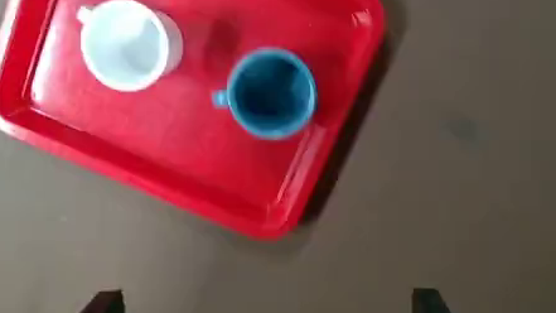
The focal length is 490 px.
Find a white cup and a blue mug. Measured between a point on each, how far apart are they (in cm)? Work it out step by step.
White cup: at (130, 43), depth ≈ 45.8 cm
Blue mug: at (270, 94), depth ≈ 48.2 cm
Gap in the image plane ≈ 13.8 cm
Depth gap = 48.2 - 45.8 = 2.4 cm
Total distance = √(gap in the image plane² + depth gap²) = √(13.8² + 2.4²) = 14.0 cm
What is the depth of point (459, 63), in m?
0.475
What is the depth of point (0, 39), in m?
0.461
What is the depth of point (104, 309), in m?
0.125
